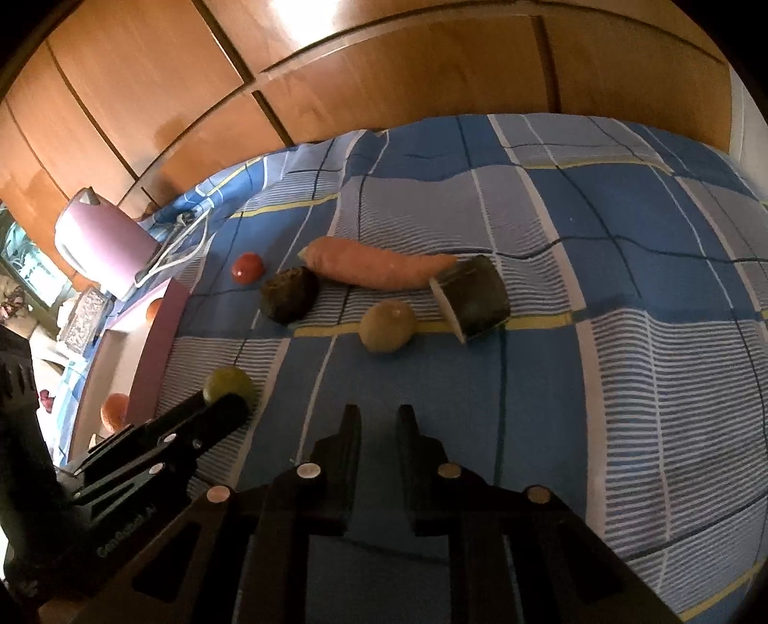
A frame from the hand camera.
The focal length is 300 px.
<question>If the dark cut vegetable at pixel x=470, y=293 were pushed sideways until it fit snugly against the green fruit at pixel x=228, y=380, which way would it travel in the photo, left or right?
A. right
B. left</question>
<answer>B</answer>
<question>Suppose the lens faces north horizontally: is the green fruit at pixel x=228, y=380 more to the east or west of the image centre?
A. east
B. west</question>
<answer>B</answer>
